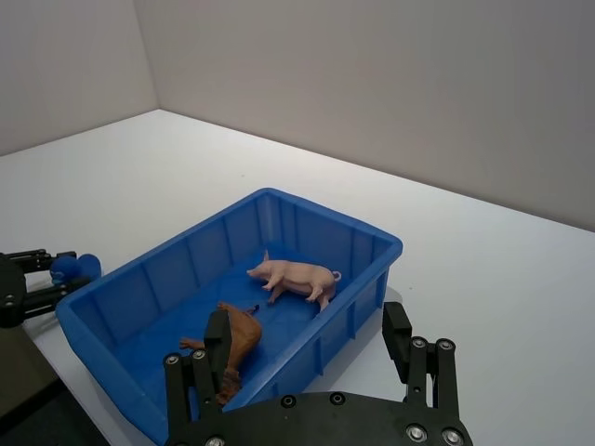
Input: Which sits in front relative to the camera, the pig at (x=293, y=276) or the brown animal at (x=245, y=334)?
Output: the brown animal
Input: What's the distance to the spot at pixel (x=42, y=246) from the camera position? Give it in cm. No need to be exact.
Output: 48 cm
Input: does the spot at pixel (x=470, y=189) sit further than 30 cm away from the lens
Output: yes
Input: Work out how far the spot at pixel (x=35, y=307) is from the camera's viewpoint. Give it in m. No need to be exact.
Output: 0.33 m
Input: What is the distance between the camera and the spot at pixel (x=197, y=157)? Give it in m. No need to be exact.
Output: 0.67 m
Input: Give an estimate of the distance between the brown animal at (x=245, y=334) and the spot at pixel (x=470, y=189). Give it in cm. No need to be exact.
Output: 39 cm
